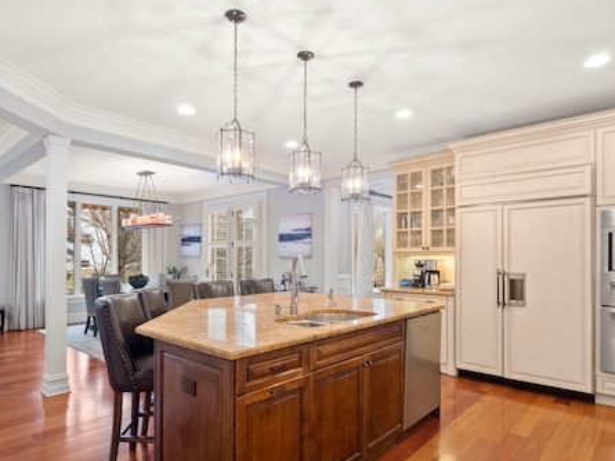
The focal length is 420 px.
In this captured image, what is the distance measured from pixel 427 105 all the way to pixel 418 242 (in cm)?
181

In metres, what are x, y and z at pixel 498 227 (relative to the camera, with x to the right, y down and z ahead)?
(1.87, -0.04, 4.18)

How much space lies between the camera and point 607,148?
144 inches

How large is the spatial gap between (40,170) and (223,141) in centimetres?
573

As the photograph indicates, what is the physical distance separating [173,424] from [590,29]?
3255 mm

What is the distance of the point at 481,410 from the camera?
3.54 m

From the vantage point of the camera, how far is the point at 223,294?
13.8 feet

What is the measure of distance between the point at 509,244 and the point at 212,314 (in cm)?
295

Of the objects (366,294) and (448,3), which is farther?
(366,294)

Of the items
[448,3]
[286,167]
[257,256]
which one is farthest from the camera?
[257,256]

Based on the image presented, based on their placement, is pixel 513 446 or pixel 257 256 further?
pixel 257 256

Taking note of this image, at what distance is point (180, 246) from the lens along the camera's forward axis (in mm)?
9462

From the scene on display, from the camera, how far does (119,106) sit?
3.87 meters

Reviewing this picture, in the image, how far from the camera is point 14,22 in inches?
96.5

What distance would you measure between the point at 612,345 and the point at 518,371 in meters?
0.81

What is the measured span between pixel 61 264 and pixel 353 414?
3.03m

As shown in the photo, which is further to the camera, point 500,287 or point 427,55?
point 500,287

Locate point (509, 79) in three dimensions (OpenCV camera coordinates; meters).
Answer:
(1.58, -1.19, 3.31)

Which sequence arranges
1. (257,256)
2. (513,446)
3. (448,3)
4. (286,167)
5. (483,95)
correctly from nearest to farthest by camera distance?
(448,3)
(513,446)
(483,95)
(286,167)
(257,256)

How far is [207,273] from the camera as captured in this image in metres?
8.69

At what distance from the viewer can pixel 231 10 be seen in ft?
7.67

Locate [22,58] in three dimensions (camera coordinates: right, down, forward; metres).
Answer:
(-2.01, -1.22, 2.90)

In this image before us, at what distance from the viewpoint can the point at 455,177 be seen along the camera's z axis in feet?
14.8
